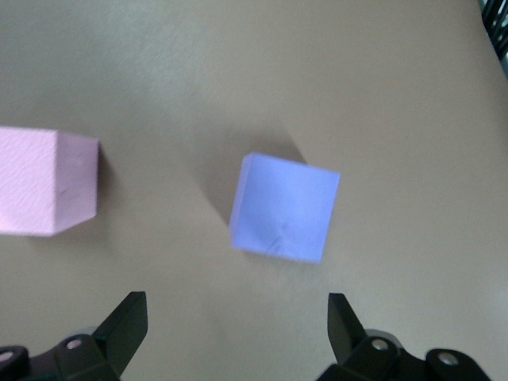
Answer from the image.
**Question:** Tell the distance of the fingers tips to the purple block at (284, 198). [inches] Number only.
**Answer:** 2.9

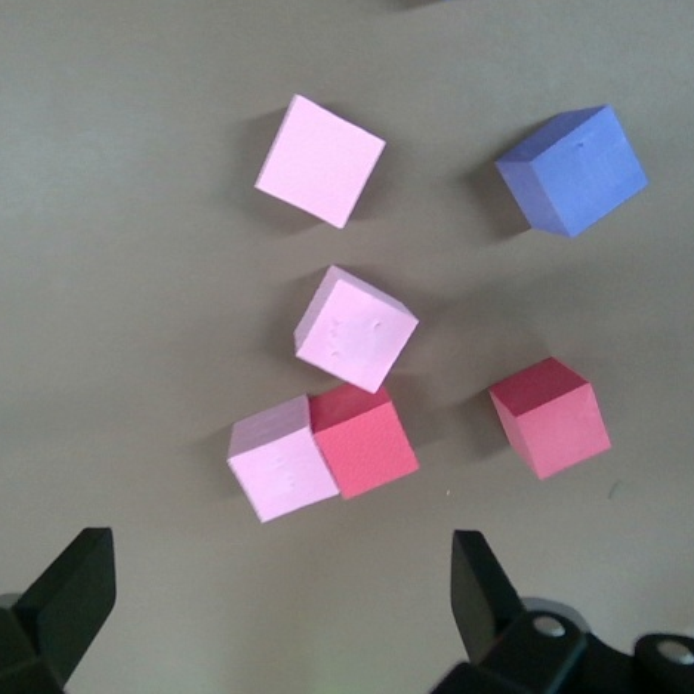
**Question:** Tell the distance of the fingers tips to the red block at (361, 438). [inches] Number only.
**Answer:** 9.9

